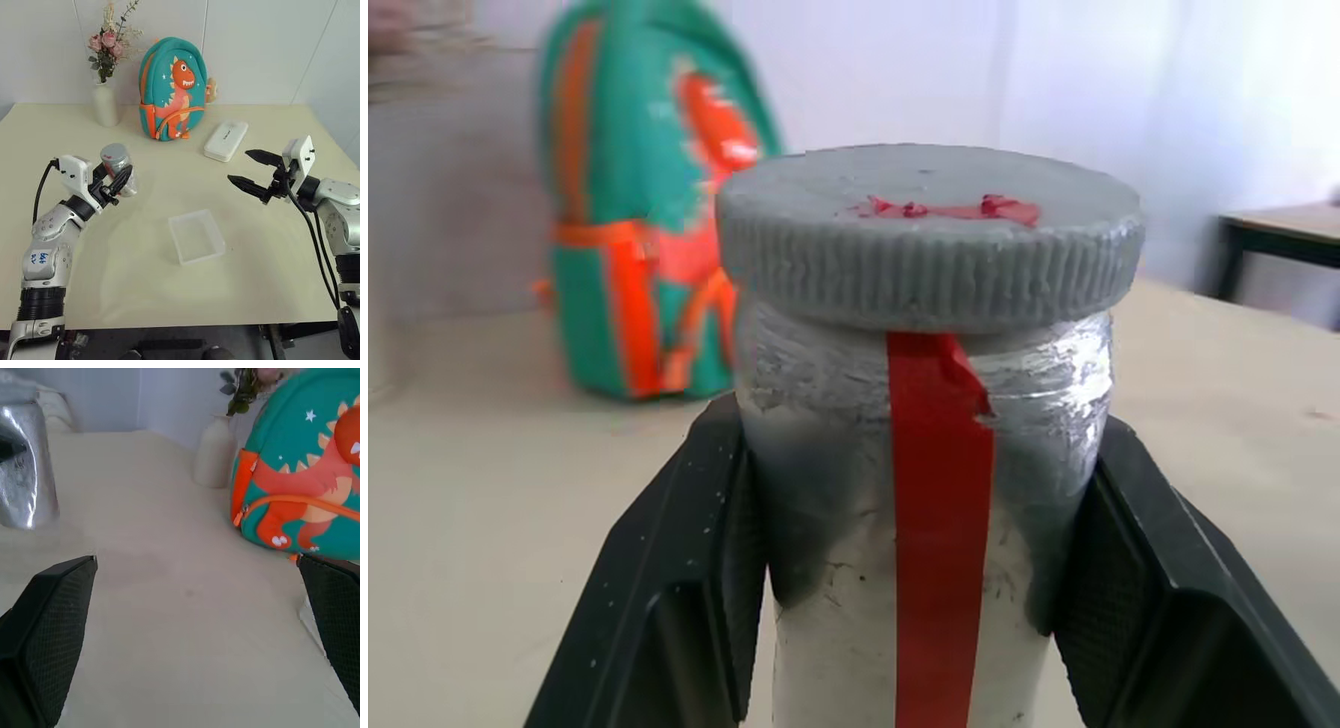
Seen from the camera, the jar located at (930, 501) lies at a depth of 0.062 m.
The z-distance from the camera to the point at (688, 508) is 0.064 m.
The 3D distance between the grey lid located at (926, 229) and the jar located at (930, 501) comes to 0.028 m.
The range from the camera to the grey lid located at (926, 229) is 0.055 m.
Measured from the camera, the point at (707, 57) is 0.394 m away.
